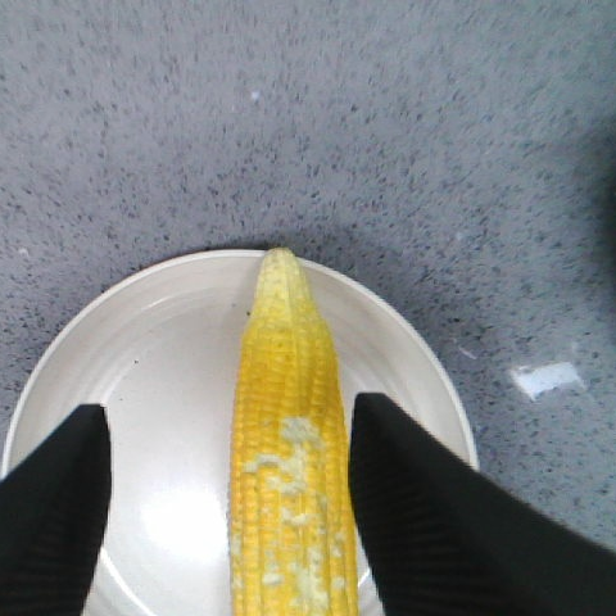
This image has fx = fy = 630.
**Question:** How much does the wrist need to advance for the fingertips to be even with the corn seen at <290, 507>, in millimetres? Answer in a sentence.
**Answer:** The gripper's remaining advance to be level with the corn seen at <290, 507> is 87 millimetres.

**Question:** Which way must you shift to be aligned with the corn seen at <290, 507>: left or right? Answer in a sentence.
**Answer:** Compared with the jaws, the corn seen at <290, 507> is off to the right.

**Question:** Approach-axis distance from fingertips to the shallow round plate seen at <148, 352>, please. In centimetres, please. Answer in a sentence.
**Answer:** Ignoring sideways offset, the shallow round plate seen at <148, 352> is ahead of the fingertips along the gripper's pointing direction by 15.4 centimetres.

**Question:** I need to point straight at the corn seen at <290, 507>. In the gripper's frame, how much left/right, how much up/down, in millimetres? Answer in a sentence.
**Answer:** It's 24 millimetres right and 92 millimetres down in the gripper's frame.

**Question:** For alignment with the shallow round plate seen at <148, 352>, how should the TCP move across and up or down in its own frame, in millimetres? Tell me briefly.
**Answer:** It's 34 millimetres left and 63 millimetres down.

